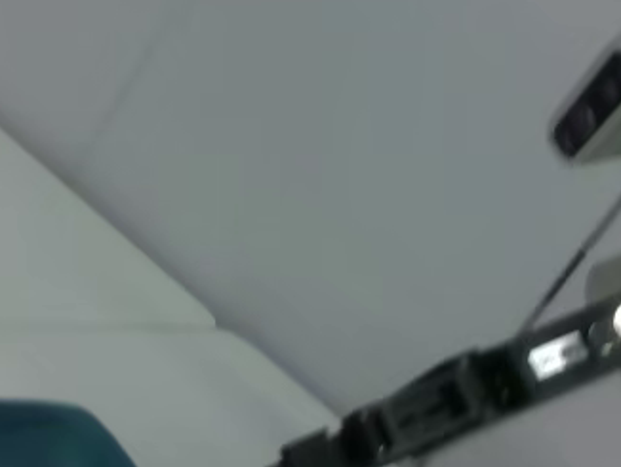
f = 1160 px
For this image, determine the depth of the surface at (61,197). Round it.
roughly 93 cm

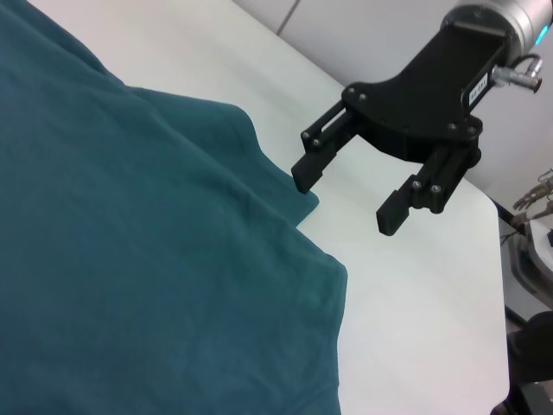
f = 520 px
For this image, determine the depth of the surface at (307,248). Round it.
roughly 43 cm

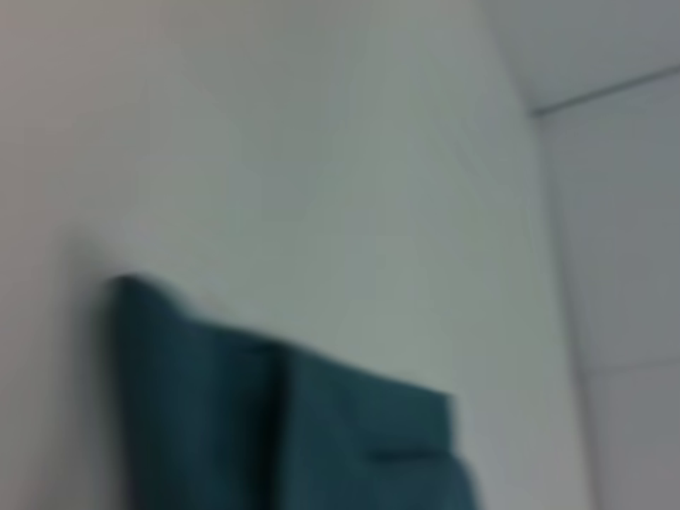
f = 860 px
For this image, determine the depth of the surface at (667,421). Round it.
roughly 87 cm

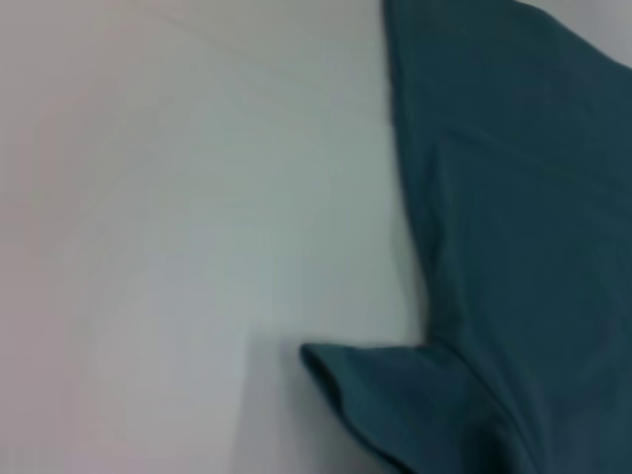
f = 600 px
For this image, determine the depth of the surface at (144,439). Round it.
roughly 20 cm

